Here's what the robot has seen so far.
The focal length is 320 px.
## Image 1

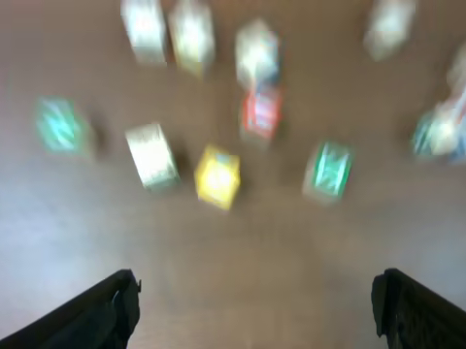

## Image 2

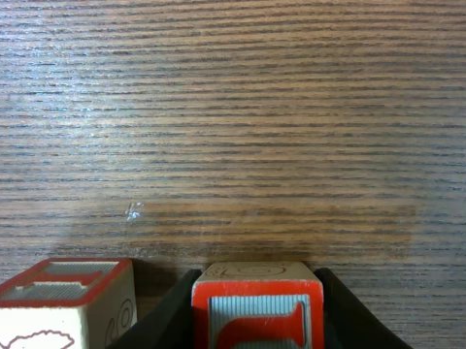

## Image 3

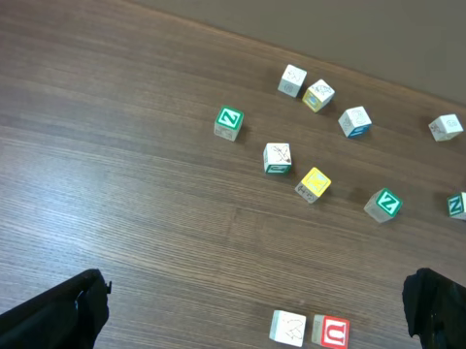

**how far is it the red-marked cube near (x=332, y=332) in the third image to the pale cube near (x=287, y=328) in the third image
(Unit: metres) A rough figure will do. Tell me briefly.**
0.05 metres

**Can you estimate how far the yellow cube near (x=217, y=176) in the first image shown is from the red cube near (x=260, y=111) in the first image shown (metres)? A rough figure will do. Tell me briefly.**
Looks like 0.07 metres.

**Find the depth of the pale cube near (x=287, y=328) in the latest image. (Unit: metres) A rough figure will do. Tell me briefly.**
Roughly 0.33 metres from the viewpoint.

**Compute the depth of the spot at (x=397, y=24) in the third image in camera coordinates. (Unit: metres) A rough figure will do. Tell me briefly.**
Roughly 0.42 metres from the viewpoint.

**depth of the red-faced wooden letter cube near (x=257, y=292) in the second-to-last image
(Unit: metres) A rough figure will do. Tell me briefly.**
Estimated at 0.07 metres.

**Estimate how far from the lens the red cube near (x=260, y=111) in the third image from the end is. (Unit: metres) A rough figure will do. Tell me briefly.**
Roughly 0.28 metres.

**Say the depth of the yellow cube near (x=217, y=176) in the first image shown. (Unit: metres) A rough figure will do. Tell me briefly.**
Its depth is about 0.27 metres.

